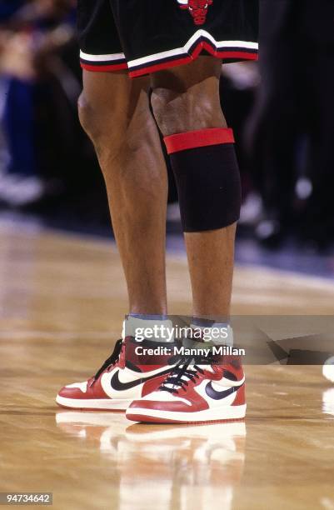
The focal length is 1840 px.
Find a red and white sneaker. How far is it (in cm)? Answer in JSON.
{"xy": [194, 396], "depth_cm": 353.8}
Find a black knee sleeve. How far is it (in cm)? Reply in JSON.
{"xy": [206, 177], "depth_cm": 355.7}
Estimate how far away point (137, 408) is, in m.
3.491
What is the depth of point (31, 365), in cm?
407.4
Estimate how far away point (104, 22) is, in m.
3.659
